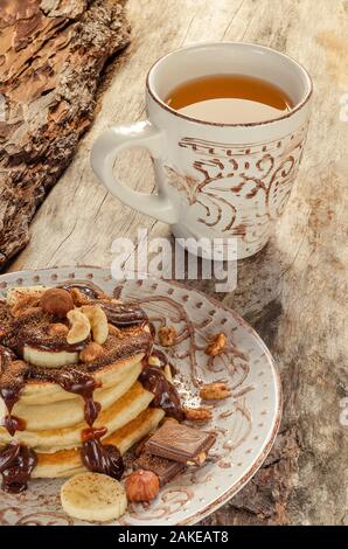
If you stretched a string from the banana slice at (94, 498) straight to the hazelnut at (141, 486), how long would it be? ~23 mm
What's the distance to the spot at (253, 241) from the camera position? 816 mm.
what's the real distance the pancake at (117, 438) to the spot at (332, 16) It comes to 542 mm.
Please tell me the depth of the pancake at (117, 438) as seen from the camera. It's about 663 mm away.
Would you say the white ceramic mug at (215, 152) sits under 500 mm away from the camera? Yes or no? No.
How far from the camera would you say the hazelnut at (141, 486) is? Roughly 628 mm.
